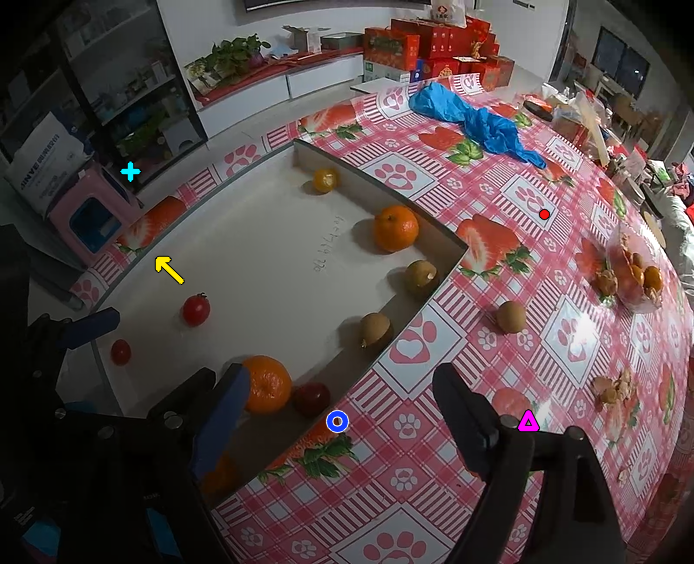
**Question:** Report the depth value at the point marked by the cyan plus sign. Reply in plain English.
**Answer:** 938 mm or so.

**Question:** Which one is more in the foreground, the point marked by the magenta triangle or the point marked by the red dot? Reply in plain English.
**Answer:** The point marked by the magenta triangle, I think.

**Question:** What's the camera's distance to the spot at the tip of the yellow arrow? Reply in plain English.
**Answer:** It's about 215 mm away.

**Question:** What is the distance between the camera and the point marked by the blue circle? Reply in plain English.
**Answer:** About 173 mm.

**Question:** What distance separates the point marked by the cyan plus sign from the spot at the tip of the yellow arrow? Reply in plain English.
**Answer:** Around 1301 mm, point to point.

